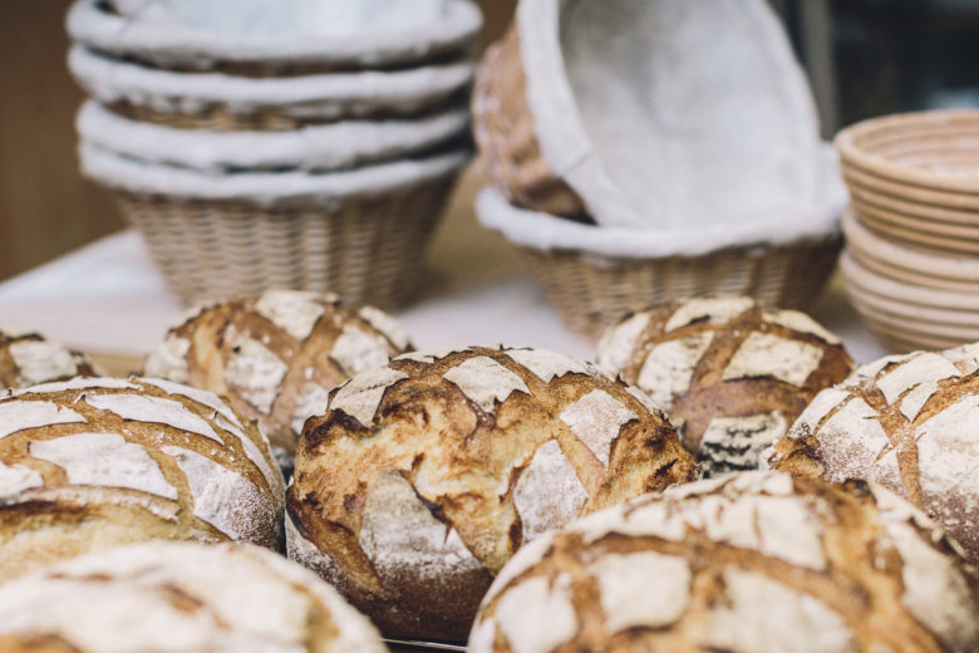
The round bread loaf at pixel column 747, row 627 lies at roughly 69.0 cm from the camera.
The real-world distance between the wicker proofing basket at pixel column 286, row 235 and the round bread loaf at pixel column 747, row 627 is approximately 57.6 cm.
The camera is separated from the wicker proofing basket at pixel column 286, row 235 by 116.6 cm.
